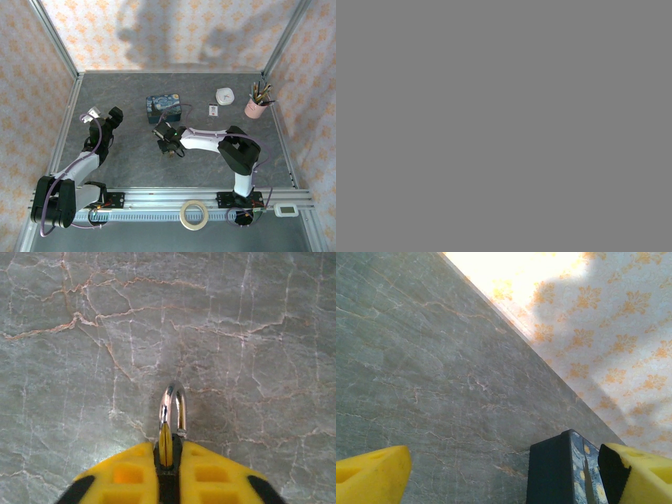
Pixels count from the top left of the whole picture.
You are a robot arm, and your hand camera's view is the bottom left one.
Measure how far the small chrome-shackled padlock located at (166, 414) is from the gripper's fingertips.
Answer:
Around 0.7 in.
